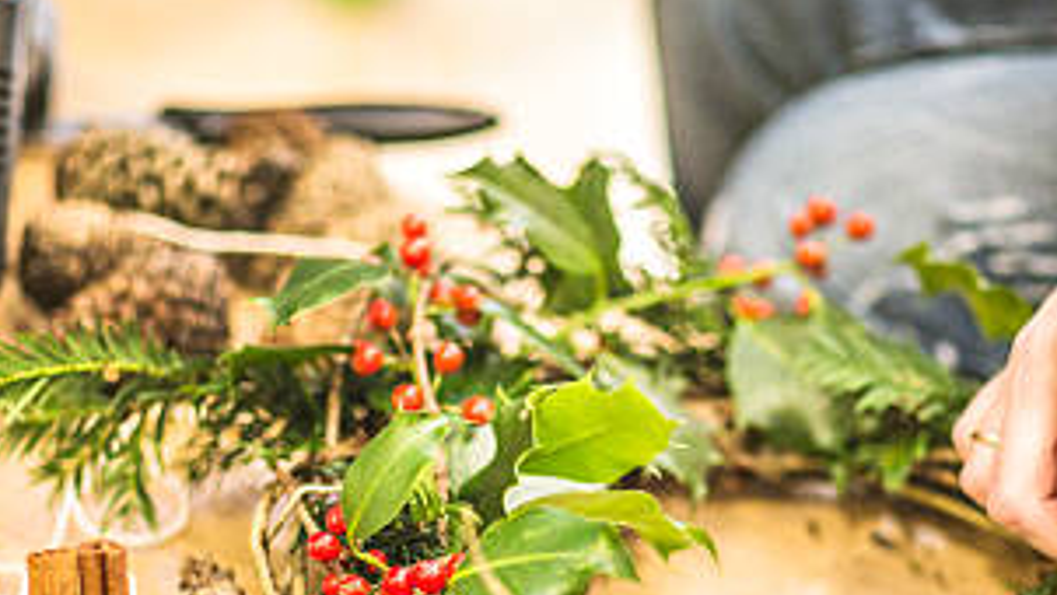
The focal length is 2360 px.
In camera coordinates, the pine cone at (159, 299) has a depth of 76 cm.
